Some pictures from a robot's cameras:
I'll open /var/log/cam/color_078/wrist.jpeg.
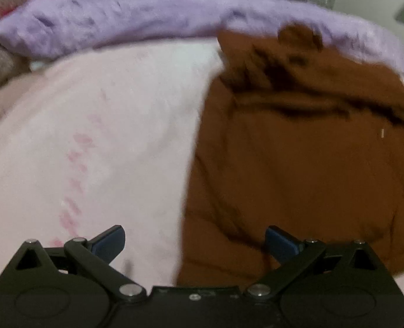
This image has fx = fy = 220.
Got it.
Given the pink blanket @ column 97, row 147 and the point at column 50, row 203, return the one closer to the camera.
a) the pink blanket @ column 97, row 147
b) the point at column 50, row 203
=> b
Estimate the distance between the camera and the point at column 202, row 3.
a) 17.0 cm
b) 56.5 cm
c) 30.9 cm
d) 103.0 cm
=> b
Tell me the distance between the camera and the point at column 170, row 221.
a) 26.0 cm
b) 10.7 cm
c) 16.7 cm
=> c
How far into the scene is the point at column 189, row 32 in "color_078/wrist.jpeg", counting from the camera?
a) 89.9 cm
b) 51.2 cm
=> b
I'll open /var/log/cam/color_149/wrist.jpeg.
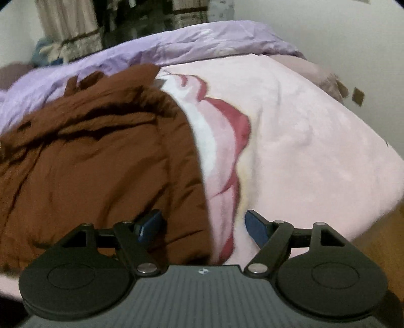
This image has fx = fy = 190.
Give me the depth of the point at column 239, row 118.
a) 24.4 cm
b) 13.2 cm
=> a
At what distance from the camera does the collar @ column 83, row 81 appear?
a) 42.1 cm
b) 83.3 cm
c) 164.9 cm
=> a
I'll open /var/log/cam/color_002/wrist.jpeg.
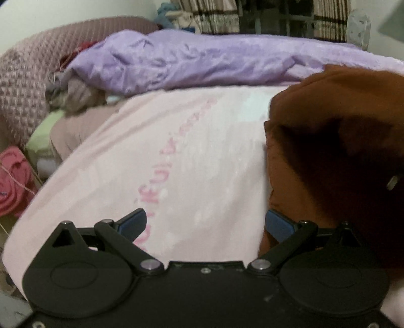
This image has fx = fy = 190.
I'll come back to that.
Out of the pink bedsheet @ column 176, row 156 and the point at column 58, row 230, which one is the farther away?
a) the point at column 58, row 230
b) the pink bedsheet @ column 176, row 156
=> b
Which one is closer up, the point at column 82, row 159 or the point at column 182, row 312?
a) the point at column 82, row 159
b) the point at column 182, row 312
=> b
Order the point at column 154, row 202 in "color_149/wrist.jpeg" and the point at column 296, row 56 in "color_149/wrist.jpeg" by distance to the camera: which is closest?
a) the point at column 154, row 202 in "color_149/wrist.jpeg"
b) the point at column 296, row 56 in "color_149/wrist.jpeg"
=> a
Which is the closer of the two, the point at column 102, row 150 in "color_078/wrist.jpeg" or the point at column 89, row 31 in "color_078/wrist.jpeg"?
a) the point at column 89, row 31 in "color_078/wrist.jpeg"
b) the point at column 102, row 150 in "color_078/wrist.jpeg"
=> b
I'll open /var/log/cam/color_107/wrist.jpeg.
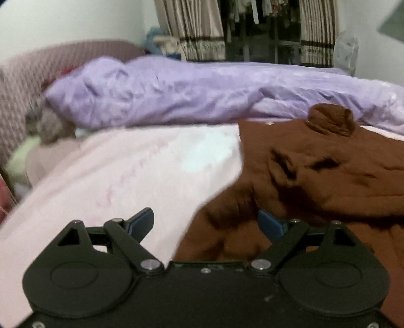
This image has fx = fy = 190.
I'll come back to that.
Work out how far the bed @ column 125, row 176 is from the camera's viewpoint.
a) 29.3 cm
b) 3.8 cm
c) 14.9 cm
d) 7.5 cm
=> a
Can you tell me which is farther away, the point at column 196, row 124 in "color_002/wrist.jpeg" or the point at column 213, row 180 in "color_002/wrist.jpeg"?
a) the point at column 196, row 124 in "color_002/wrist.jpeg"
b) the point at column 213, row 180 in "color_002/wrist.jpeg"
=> a
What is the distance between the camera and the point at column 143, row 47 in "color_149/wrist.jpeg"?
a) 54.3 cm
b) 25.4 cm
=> a
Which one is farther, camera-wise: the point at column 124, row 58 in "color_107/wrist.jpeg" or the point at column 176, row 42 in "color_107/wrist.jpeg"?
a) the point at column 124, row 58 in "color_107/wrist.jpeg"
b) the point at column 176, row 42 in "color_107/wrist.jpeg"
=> b
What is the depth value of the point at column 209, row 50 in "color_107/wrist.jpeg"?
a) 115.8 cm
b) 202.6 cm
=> b
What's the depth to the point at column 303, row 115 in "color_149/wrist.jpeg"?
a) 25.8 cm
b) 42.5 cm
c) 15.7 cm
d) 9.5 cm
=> a
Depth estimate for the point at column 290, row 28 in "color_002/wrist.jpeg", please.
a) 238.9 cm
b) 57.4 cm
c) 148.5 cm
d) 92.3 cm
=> a
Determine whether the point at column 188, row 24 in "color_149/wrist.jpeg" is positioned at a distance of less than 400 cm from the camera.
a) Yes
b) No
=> a
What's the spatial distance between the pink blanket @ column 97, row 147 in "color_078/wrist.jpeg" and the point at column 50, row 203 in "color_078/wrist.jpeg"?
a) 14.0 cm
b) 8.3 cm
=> b
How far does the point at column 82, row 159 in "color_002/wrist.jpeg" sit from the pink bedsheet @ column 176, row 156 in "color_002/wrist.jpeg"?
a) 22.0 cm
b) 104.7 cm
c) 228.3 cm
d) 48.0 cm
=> a
